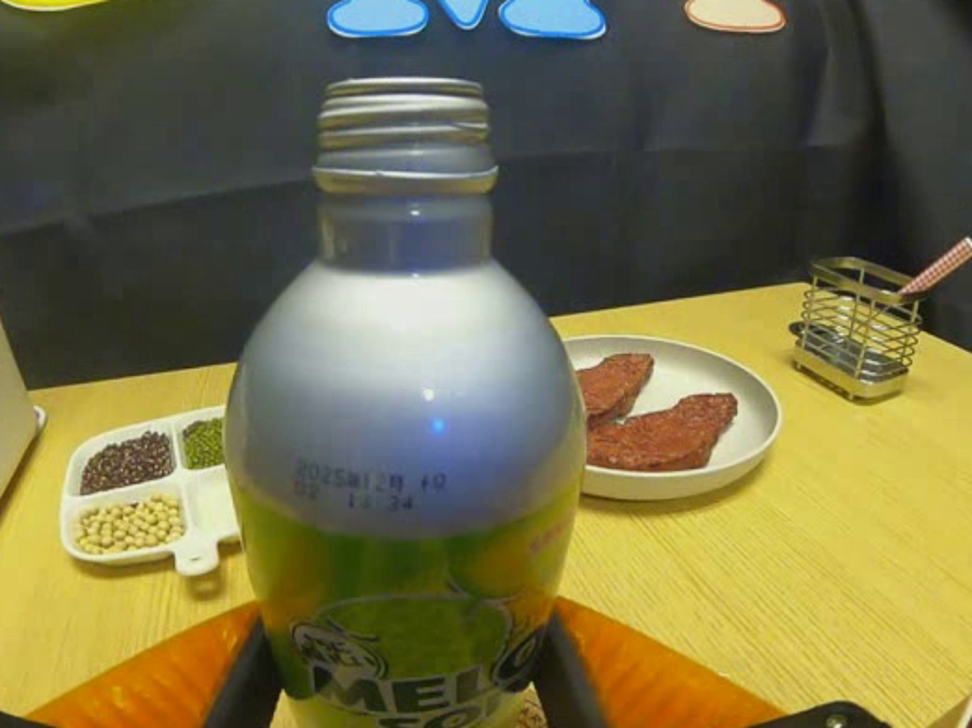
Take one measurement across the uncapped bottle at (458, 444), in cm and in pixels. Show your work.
Actual size ~ 5.7 cm
Edge pixels: (226, 444), (585, 444)
Apparent size = 585 - 226 = 359 px
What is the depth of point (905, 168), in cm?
64.1
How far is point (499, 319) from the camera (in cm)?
9.1
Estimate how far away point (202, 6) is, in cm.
46.6
